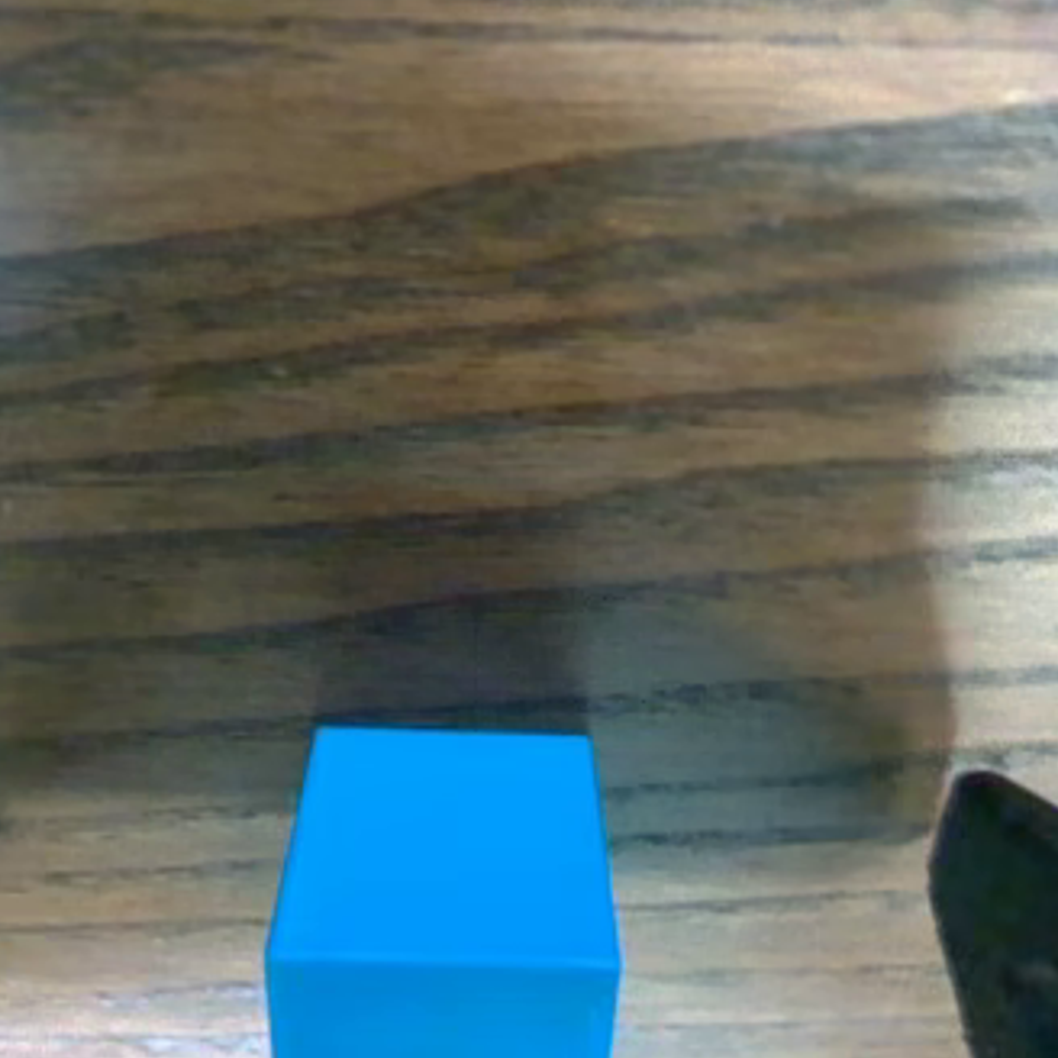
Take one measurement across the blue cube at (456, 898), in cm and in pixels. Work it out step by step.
True span ≈ 2.5 cm
Edges: (279, 898), (611, 898)
Apparent span = 611 - 279 = 332 px
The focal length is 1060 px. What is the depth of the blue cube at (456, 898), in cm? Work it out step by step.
Distance from the camera = focal length × true span / apparent span = 1060 × 2.5 / 332 = 8.0 cm
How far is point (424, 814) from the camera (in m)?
0.088
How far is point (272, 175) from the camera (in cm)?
7.8
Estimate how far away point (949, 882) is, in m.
0.094
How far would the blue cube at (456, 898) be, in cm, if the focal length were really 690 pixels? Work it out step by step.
Distance from the camera = focal length × true span / apparent span = 690 × 2.5 / 332 = 5.2 cm
